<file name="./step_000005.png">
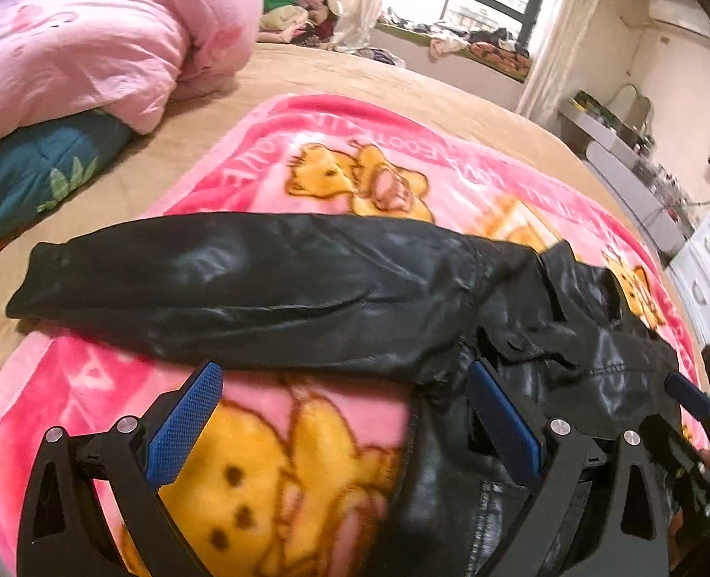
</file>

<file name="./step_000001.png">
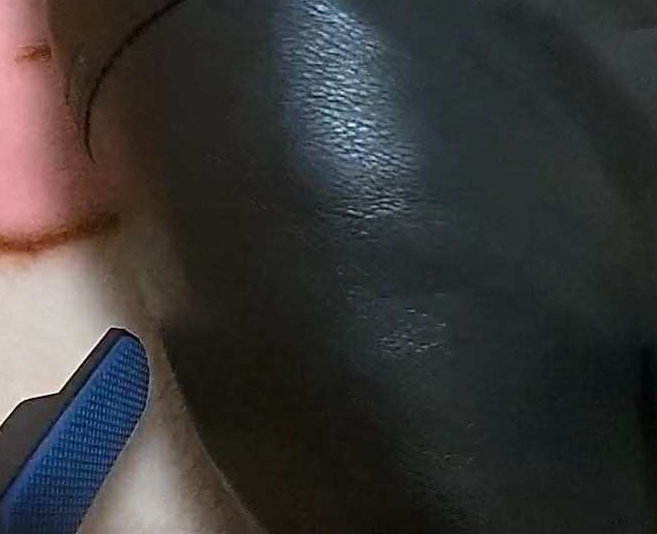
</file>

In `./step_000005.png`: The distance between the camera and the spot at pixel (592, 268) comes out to 14.8 inches.
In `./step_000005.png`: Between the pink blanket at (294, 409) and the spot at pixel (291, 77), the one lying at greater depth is the spot at pixel (291, 77).
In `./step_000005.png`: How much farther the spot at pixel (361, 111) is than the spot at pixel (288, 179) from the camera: 6.9 inches.
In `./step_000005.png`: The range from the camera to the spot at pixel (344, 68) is 37.8 inches.
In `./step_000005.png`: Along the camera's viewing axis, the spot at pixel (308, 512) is 5.5 inches out.
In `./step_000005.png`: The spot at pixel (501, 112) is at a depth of 43.9 inches.
